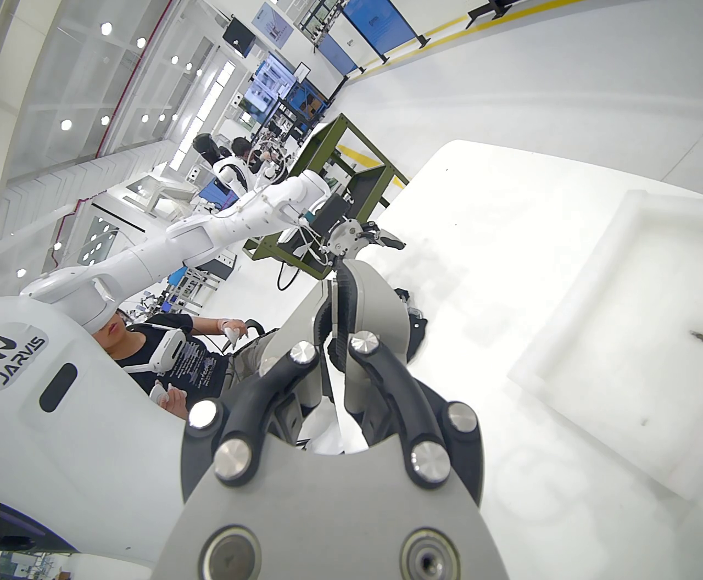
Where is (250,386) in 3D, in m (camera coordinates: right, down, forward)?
(-0.026, 0.031, 0.074)

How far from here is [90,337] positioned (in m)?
0.37

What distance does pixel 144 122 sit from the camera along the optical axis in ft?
15.10

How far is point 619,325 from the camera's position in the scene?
0.810 feet

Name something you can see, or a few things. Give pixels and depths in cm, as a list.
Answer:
- foam tray (600, 329): 25.9 cm

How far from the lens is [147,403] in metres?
0.41

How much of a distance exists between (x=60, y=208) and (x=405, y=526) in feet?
18.60

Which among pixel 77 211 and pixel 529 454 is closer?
pixel 529 454

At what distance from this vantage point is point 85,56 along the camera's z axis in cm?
290.0

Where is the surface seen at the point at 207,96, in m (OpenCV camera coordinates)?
(-2.540, -3.430, 4.849)

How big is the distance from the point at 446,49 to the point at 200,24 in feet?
14.42

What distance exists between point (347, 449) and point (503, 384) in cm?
29.0

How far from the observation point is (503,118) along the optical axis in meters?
1.38

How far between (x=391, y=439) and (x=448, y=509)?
1.8 centimetres

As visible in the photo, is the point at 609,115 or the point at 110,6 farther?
the point at 110,6

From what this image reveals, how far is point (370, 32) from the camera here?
11.045 feet

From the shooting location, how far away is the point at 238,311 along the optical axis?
3.34 metres

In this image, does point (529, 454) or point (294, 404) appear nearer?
point (294, 404)
